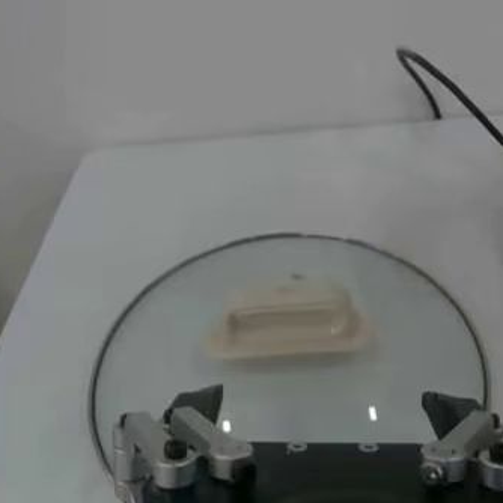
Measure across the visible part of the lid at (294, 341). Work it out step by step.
Physical size ≈ 28.1 cm
Edges: (101, 352), (472, 331)
Size in the image = √((472 - 101)² + (352 - 331)²) = 372 px
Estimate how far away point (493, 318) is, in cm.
39.0
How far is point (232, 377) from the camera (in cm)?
35.1
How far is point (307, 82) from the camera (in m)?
0.581
